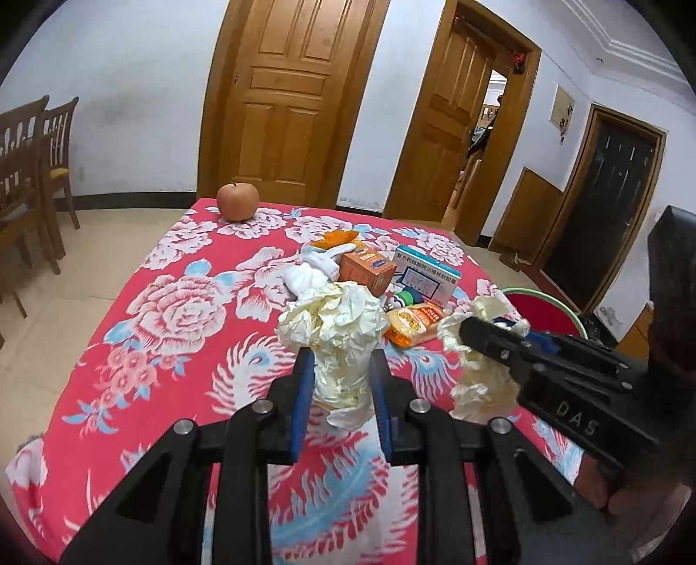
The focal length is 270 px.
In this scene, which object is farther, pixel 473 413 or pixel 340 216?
pixel 340 216

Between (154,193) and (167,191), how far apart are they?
111mm

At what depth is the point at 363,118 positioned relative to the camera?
1436 millimetres

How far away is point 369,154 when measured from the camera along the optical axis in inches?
62.89

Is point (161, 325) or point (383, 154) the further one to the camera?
point (383, 154)

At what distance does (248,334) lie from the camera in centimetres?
22.5

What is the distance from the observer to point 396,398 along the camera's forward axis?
0.260 feet

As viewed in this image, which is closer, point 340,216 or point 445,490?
point 445,490

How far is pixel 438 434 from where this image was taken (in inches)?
2.37

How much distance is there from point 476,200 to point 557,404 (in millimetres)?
2441

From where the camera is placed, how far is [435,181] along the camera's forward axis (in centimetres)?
216.7

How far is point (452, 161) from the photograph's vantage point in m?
2.096

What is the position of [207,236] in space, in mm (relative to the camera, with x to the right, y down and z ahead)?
(-197, -73, 342)

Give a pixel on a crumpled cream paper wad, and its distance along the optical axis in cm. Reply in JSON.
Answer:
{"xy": [335, 322], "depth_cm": 12.0}

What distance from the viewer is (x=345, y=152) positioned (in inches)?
61.76

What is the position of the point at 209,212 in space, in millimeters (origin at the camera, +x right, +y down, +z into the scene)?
(-234, -130, 408)

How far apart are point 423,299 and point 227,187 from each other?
0.326m
